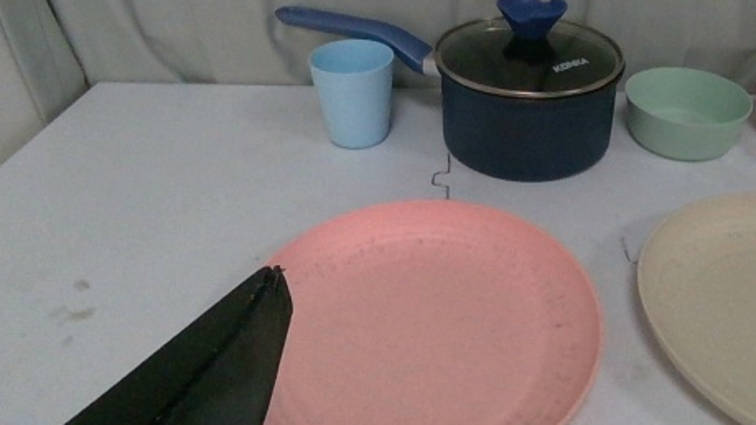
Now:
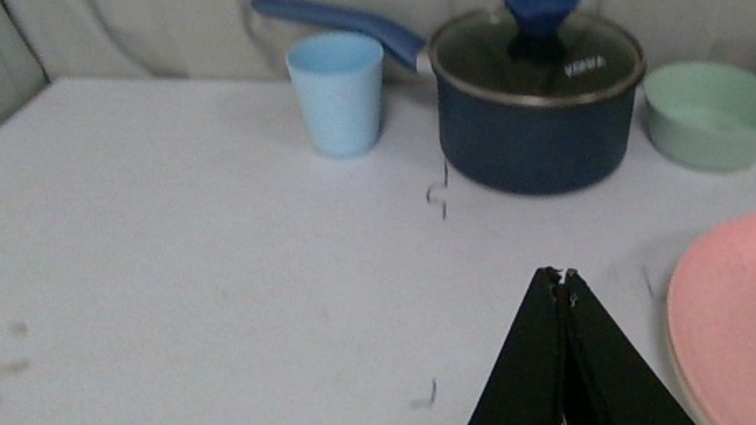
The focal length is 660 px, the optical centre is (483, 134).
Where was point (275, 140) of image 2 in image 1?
[296, 135]
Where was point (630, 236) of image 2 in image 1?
[610, 214]
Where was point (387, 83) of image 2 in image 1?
[397, 86]
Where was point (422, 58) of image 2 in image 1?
[428, 61]
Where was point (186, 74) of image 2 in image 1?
[214, 79]
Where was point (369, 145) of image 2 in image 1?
[381, 139]
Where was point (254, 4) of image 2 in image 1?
[278, 14]
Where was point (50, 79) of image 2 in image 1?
[90, 84]
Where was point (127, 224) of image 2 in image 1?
[169, 203]
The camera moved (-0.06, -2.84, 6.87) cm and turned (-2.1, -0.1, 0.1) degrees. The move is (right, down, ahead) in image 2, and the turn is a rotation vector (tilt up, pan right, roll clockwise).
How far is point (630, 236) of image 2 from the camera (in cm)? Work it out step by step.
Same point in image 1: (610, 214)
Lens distortion: small
With the camera's turn undone = (610, 214) rotated by (2.1, 0.1, -0.1) degrees = (611, 189)
Shift in y = 189 - 236 = -47 px
Pixels from centre = 189 - 134 = 55 px
Depth = (focal length * move down - pixels from centre * move ahead) / shift = (660 * (-2.84) - 55 * 6.87) / (-47) = (-1874.4 - 377.85) / (-47) = -2252.25 / (-47) = 47.9 cm
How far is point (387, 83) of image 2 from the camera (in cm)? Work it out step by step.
Same point in image 1: (397, 86)
Lens distortion: small
With the camera's turn undone = (397, 86) rotated by (2.1, 0.1, -0.1) degrees = (398, 62)
Shift in y = 62 - 83 = -21 px
Pixels from centre = 62 - 134 = -72 px
Depth = (focal length * move down - pixels from centre * move ahead) / shift = (660 * (-2.84) - (-72) * 6.87) / (-21) = (-1874.4 - (-494.64)) / (-21) = -1379.76 / (-21) = 65.7 cm
